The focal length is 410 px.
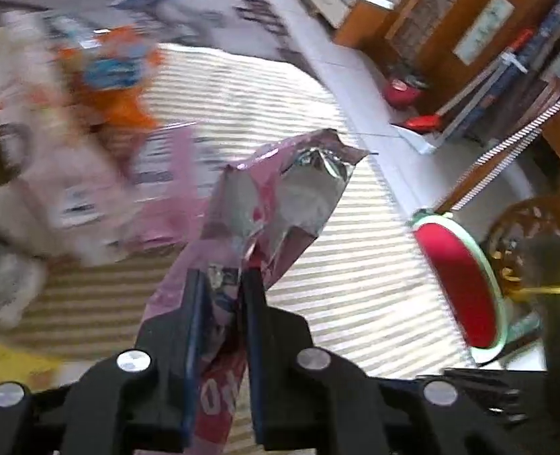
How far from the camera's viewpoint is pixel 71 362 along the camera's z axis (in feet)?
0.732

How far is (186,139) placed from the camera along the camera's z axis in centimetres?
26.6

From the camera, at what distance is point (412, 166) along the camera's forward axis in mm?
2109

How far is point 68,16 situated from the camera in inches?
15.54

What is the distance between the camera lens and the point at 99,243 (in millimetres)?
212

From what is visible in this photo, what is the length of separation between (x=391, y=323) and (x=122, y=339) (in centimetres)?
23.4

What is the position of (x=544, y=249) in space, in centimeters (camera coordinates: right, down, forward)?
(9.9, 1.1, 13.1)

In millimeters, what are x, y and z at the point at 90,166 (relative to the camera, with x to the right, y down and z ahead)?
(-104, -32, 210)

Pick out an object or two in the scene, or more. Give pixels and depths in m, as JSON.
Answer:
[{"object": "crumpled pink foil wrapper", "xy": [270, 199], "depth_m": 0.140}, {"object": "pink bag", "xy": [76, 172], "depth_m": 0.203}, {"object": "red stool", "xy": [465, 280], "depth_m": 0.674}]

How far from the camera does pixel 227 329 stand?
116 mm

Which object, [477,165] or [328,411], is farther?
[477,165]

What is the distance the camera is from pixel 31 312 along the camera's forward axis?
22.5 centimetres

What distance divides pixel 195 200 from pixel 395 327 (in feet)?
0.731

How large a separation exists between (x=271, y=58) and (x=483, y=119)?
2.302 meters

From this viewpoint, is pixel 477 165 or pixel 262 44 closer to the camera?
pixel 262 44

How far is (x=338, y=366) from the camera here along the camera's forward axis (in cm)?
8.2

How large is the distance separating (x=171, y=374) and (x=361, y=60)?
2.856m

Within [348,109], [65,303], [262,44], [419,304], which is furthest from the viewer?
[348,109]
